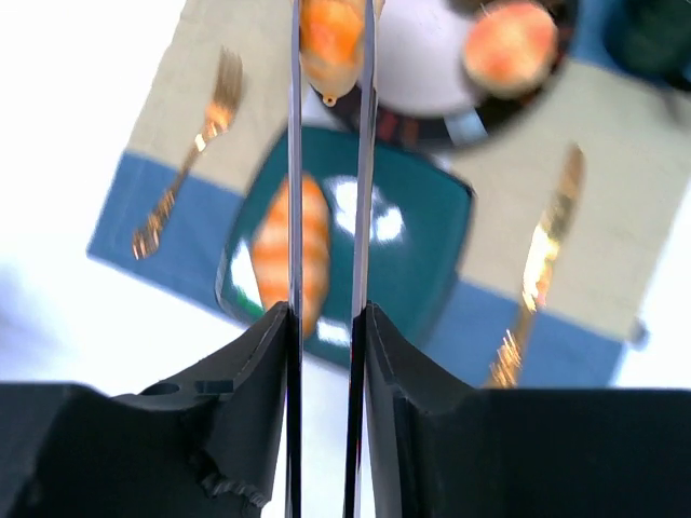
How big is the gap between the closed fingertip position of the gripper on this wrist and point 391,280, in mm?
197

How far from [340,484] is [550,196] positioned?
29.5 centimetres

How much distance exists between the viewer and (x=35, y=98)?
42.9cm

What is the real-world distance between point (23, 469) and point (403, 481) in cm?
4.8

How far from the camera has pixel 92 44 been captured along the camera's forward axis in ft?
1.378

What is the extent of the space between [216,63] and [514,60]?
0.859 feet

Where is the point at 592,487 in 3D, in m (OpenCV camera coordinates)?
(0.017, 0.016, 0.029)

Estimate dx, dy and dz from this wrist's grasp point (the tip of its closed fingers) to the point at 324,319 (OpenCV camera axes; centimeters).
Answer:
(-1.1, 2.9, 20.1)

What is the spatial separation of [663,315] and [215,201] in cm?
38.2

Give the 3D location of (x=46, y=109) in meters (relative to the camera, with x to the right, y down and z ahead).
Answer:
(-0.305, -0.159, 0.426)

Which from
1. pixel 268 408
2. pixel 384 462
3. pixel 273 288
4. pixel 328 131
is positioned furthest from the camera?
pixel 328 131

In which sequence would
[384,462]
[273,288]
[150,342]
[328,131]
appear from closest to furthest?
[384,462] → [273,288] → [328,131] → [150,342]

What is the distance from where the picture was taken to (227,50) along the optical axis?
390 mm

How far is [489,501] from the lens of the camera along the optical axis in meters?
0.032

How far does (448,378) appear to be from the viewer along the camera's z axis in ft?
0.276

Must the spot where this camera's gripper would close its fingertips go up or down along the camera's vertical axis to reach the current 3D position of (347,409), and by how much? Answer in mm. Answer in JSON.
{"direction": "down", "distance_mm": 106}

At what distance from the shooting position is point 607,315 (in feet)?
1.072

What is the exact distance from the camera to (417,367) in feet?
0.293

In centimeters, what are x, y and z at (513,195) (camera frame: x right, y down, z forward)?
(13.7, -5.7, 34.4)

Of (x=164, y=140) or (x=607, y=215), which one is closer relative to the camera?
(x=607, y=215)

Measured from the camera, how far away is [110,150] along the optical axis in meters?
0.411

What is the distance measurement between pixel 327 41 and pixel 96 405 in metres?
0.173

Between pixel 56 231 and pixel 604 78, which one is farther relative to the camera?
pixel 56 231

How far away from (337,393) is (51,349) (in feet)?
0.950

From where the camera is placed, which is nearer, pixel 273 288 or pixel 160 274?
pixel 273 288

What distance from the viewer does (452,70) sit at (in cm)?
34.9

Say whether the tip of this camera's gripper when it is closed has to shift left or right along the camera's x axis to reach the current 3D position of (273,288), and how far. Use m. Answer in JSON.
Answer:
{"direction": "left", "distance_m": 0.050}
